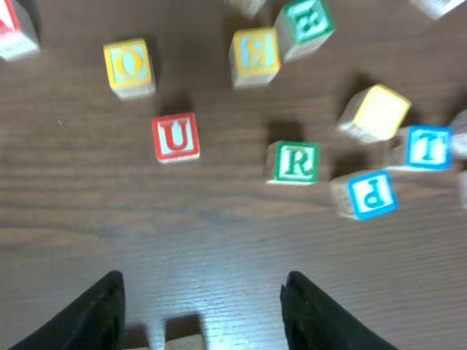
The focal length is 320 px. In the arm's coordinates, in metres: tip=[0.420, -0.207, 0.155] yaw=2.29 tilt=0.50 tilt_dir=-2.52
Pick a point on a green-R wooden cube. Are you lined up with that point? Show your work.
Green-R wooden cube: pixel (291, 156)
Spot straight below the gripper: (190, 228)
Offset right in the picture ~ 0.070 m
Offset up in the picture ~ 0.054 m
Picture right, in the arm's axes = (cos(yaw), sin(yaw)) = (cos(2.29), sin(2.29)) = (-0.659, 0.752)
Picture up, in the arm's axes = (-sin(yaw), cos(yaw)) = (-0.752, -0.659)
Move = offset right * picture right + offset up * picture up = 0.070 * (-0.659, 0.752) + 0.054 * (-0.752, -0.659) = (-0.087, 0.017) m
Goal = tip + move = (0.420, -0.207) + (-0.087, 0.017) = (0.333, -0.190) m
Distance to move = sqrt((-0.087)**2 + 0.017**2) = 0.089 m
Lined up (within 0.02 m)? 0.089 >= 0.02, so no
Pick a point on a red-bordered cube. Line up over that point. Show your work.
Red-bordered cube: pixel (176, 137)
Spot straight below the gripper: (190, 228)
Offset right in the picture ~ -0.010 m
Offset up in the picture ~ 0.066 m
Picture right, in the arm's axes = (cos(yaw), sin(yaw)) = (cos(2.29), sin(2.29)) = (-0.659, 0.752)
Picture up, in the arm's axes = (-sin(yaw), cos(yaw)) = (-0.752, -0.659)
Move = offset right * picture right + offset up * picture up = -0.010 * (-0.659, 0.752) + 0.066 * (-0.752, -0.659) = (-0.043, -0.051) m
Goal = tip + move = (0.420, -0.207) + (-0.043, -0.051) = (0.377, -0.258) m
Distance to move = sqrt((-0.043)**2 + (-0.051)**2) = 0.067 m
Lined up before moving (within 0.02 m)? 0.067 >= 0.02, so no
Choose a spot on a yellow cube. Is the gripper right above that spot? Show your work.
Yellow cube: pixel (128, 62)
Spot straight below the gripper: (190, 228)
Offset right in the picture ~ -0.043 m
Offset up in the picture ~ 0.118 m
Picture right, in the arm's axes = (cos(yaw), sin(yaw)) = (cos(2.29), sin(2.29)) = (-0.659, 0.752)
Picture up, in the arm's axes = (-sin(yaw), cos(yaw)) = (-0.752, -0.659)
Move = offset right * picture right + offset up * picture up = -0.043 * (-0.659, 0.752) + 0.118 * (-0.752, -0.659) = (-0.060, -0.110) m
Goal = tip + move = (0.420, -0.207) + (-0.060, -0.110) = (0.360, -0.317) m
Distance to move = sqrt((-0.060)**2 + (-0.110)**2) = 0.125 m
Lined up (within 0.02 m)? 0.125 >= 0.02, so no
